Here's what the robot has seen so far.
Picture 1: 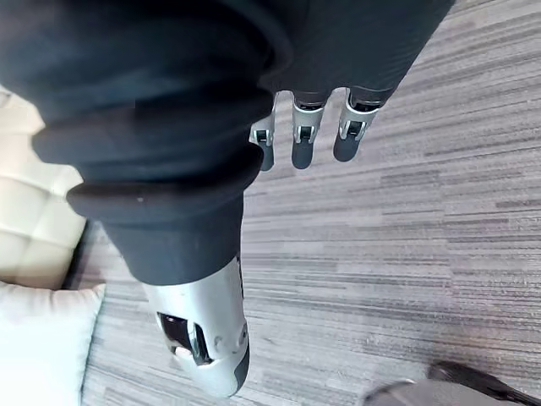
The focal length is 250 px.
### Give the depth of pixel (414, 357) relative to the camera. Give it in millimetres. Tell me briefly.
467 mm or so.

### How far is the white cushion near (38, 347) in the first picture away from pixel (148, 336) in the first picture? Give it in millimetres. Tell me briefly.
approx 364 mm

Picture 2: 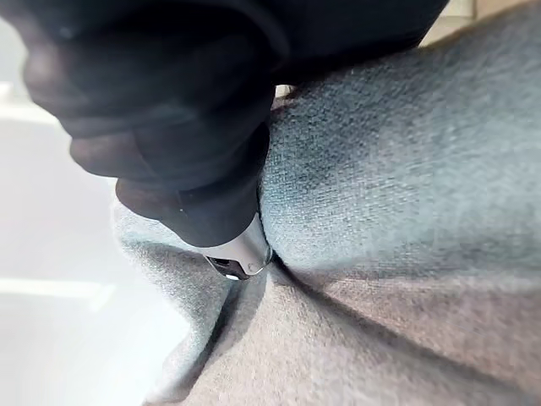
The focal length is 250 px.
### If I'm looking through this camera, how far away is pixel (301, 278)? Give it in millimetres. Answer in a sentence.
It's roughly 86 mm from the lens.

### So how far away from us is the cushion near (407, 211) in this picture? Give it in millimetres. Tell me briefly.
Looks like 62 mm.

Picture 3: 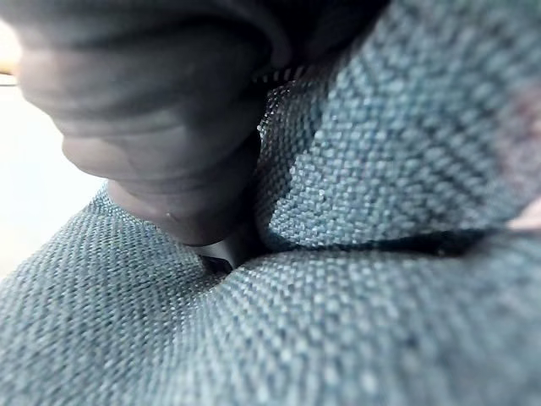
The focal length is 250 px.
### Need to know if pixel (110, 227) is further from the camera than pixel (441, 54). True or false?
True

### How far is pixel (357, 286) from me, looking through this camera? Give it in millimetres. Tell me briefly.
About 45 mm.

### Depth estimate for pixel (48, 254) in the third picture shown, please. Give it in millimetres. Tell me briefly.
71 mm or so.

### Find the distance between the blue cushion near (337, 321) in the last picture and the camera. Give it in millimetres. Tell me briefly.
42 mm, roughly.

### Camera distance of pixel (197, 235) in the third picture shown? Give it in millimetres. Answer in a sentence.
The depth is 67 mm.

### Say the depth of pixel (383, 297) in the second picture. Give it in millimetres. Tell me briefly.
Looks like 72 mm.

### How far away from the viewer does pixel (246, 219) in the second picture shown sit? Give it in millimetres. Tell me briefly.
Roughly 72 mm from the viewpoint.

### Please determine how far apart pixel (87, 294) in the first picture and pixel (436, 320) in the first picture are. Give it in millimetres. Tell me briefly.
Looks like 1121 mm.

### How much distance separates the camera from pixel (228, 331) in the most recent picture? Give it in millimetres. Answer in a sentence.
Its depth is about 50 mm.

